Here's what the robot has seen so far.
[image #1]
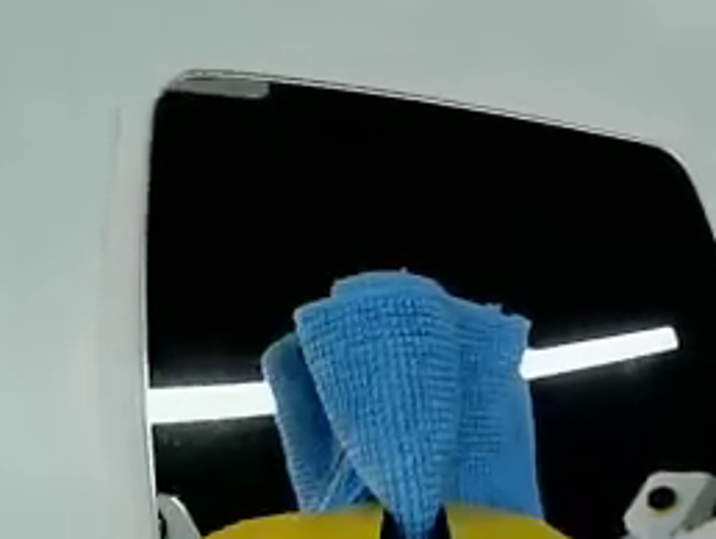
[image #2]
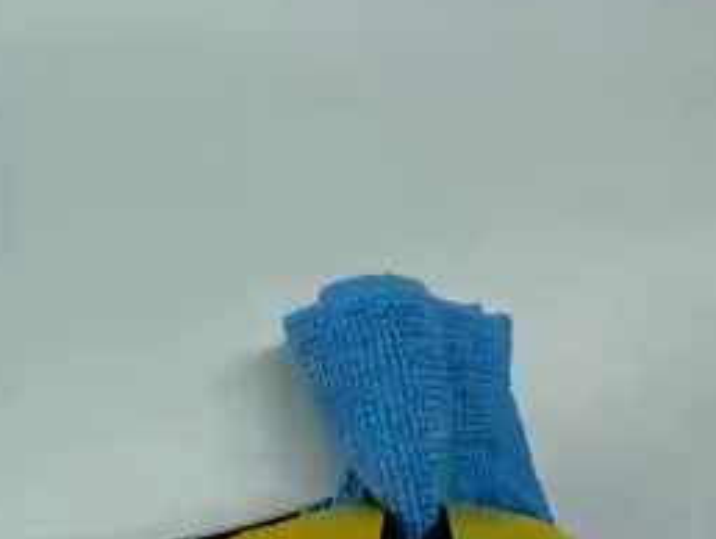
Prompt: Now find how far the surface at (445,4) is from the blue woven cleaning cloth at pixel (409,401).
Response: Around 8 inches.

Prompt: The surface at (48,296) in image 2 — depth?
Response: Around 5 inches.

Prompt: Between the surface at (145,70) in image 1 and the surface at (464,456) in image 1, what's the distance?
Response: Around 6 inches.

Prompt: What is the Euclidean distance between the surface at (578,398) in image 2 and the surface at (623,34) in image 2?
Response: Around 9 inches.

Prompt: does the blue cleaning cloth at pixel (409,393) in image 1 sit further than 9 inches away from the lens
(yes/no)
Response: No.

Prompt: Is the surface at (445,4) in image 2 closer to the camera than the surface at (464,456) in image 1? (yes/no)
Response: No.

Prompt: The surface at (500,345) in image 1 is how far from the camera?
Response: Around 6 inches.

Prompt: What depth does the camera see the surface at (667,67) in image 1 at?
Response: Around 12 inches.

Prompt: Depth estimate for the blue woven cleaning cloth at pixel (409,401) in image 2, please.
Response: Around 5 inches.

